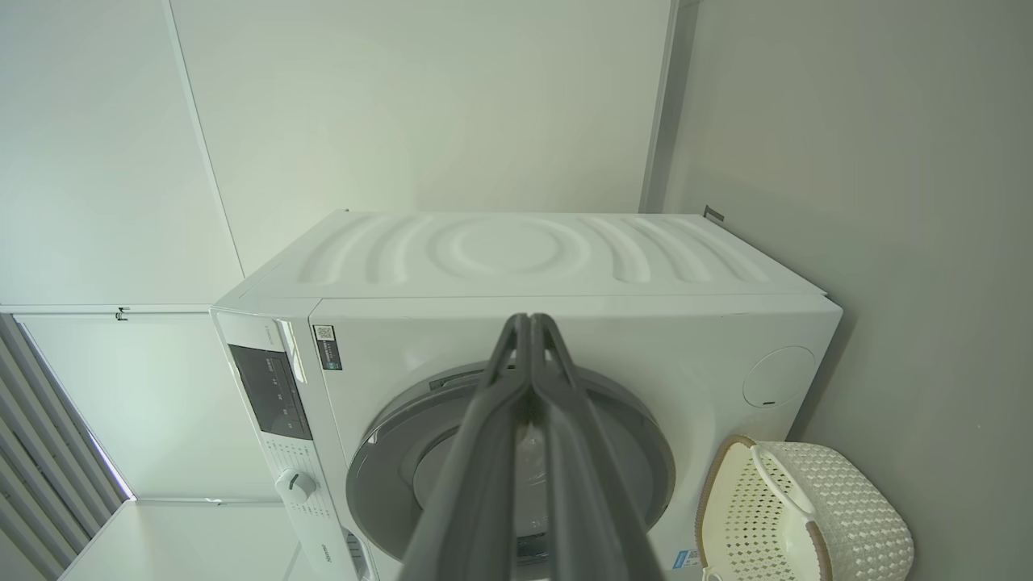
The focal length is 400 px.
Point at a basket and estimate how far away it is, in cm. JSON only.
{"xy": [855, 485], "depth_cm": 43.1}
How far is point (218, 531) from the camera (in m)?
1.207
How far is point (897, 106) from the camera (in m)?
0.424
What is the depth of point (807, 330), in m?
0.482
